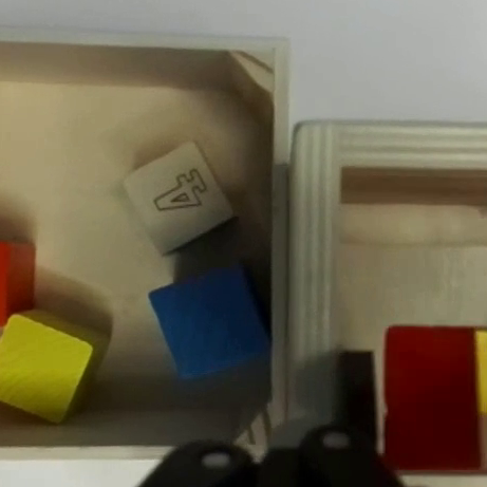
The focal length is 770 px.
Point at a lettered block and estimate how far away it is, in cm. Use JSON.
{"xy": [174, 194], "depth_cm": 28.4}
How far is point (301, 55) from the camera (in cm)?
30.2
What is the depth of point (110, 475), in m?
0.308
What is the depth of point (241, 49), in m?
0.239
